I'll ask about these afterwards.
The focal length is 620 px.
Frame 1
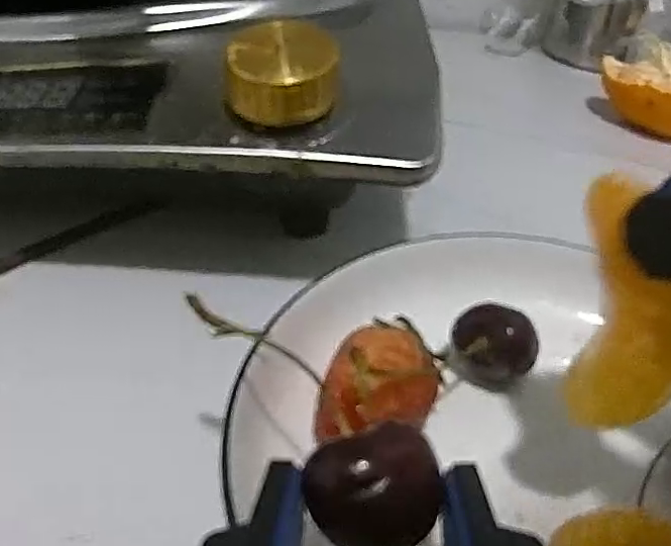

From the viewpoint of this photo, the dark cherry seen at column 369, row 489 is 10.6 centimetres away.
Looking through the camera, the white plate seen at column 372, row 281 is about 20.0 centimetres away.
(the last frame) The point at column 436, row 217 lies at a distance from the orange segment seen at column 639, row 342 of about 17.2 centimetres.
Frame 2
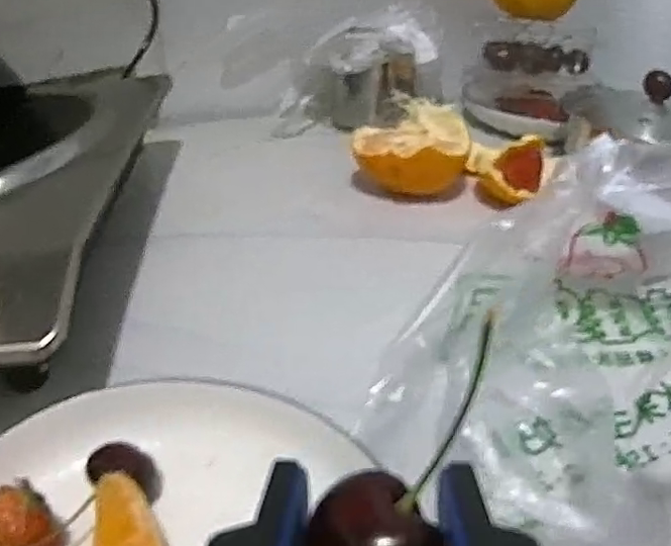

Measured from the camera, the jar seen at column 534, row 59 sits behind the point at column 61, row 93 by 9.1 centimetres.
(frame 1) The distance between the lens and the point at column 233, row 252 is 26.2 centimetres.
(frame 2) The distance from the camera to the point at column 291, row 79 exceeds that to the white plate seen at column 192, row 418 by 43.4 centimetres.
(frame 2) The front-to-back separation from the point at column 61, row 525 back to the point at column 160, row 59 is 43.2 centimetres.
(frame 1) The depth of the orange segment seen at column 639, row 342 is 13.1 centimetres.
